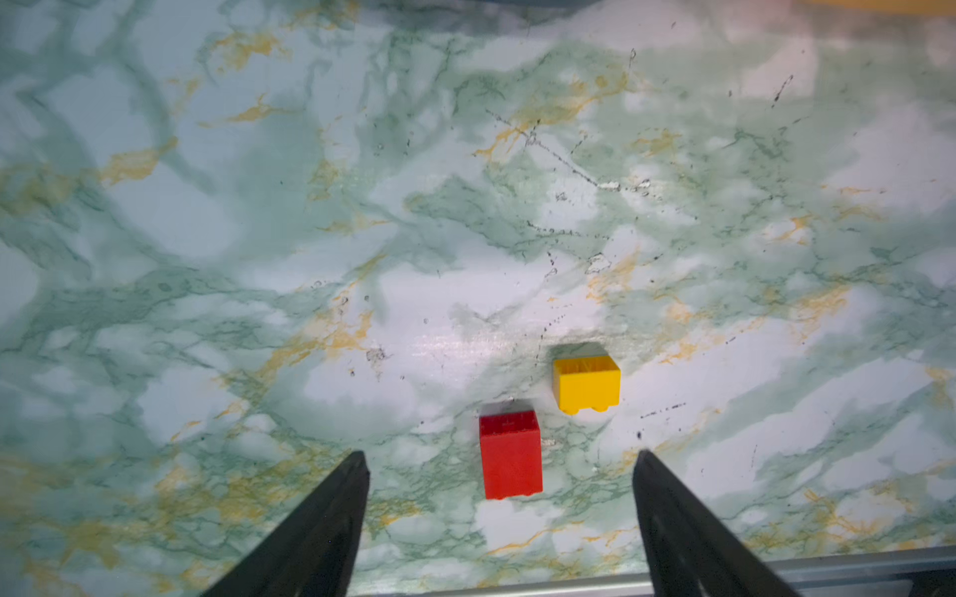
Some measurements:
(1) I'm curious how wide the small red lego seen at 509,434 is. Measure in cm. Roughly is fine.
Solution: roughly 3 cm
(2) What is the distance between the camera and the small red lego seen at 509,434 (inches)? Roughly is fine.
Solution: roughly 7 in
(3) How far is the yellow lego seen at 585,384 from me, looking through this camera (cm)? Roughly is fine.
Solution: roughly 17 cm
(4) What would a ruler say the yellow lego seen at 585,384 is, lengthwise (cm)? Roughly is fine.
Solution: roughly 3 cm
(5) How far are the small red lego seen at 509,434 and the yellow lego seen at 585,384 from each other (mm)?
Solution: roughly 46 mm
